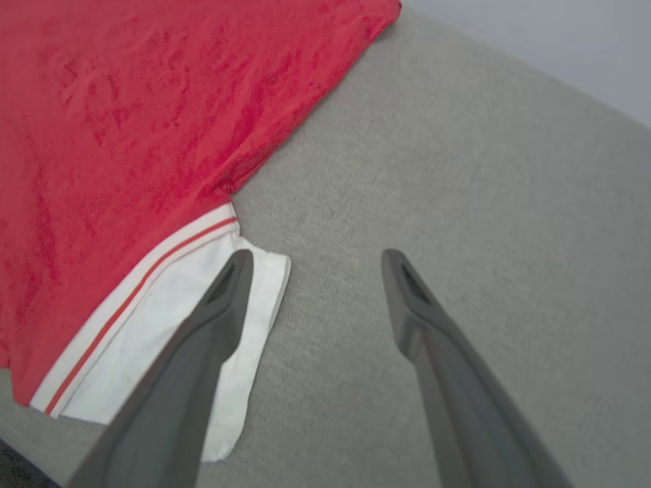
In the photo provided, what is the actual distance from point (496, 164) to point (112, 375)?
0.312m

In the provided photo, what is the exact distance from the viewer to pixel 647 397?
227mm

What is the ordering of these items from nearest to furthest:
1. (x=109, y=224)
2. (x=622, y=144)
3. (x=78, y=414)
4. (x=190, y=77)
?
(x=78, y=414), (x=109, y=224), (x=190, y=77), (x=622, y=144)

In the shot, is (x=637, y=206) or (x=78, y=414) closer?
(x=78, y=414)

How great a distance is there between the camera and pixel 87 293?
199 millimetres

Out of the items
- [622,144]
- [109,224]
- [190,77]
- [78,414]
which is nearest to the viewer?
[78,414]

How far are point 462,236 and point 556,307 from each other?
82 millimetres

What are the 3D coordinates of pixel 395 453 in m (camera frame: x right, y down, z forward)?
(0.041, 0.122, 0.194)

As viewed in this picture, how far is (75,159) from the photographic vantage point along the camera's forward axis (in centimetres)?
22.3

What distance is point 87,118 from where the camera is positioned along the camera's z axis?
0.234m

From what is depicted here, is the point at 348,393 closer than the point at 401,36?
Yes

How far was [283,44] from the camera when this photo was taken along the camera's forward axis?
28.6 cm

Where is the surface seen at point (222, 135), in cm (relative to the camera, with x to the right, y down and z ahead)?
(-7.7, -8.0, 24.0)

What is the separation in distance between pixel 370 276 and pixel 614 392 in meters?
0.185

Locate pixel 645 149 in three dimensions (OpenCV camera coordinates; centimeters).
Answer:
(32.0, -9.5, 32.7)

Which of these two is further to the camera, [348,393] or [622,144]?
[622,144]

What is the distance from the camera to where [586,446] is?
20.9cm

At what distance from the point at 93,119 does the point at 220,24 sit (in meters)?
0.140

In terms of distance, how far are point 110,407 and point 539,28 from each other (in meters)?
0.647

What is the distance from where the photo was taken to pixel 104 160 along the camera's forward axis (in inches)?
8.86

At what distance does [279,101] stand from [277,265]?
0.138m

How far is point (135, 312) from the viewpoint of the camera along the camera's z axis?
19.3 cm

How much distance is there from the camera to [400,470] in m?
0.192
